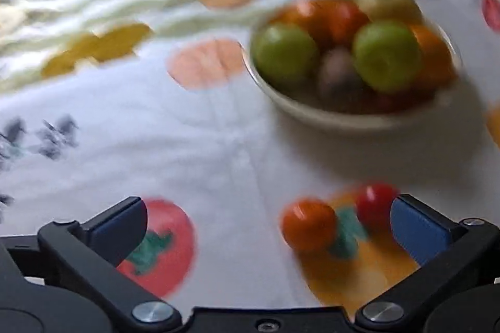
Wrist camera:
gripper aperture needed for the small orange fruit @ <309, 224>, in centimetres? Number only.
4

Depth of the small red fruit @ <375, 203> from the viewer, in centimetres? Number only.
24

Checking: how far is the small red fruit @ <375, 203> from the small orange fruit @ <309, 224>, in centimetres? Number only.
5

What's the distance to the small orange fruit @ <309, 224> from the camera position, in centimetres? Number only.
23

